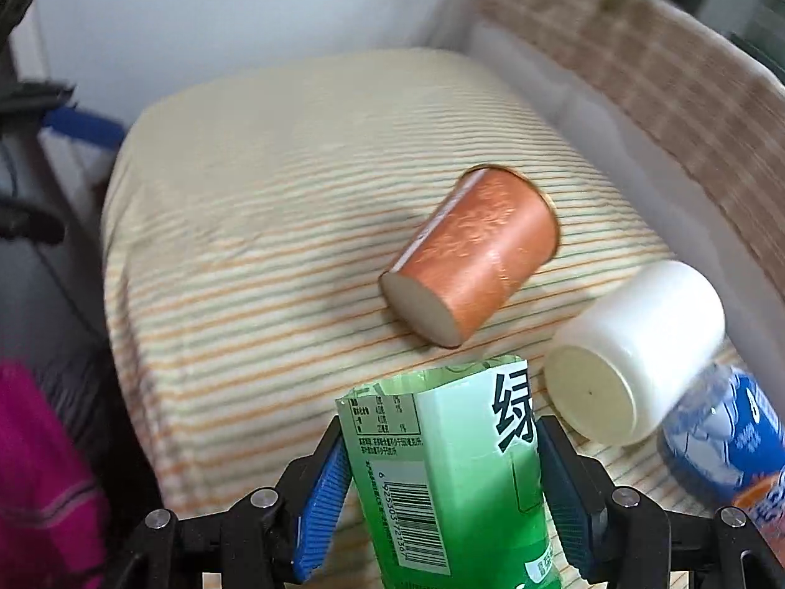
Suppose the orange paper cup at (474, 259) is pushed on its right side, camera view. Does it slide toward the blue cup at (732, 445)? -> no
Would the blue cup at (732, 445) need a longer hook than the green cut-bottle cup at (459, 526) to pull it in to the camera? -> yes
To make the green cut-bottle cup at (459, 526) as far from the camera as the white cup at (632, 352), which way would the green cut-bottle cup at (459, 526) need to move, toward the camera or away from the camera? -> away from the camera
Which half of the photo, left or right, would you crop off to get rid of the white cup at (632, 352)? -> right
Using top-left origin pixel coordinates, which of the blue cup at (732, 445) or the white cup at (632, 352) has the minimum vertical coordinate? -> the white cup
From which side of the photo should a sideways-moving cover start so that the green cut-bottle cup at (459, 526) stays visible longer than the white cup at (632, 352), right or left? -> right
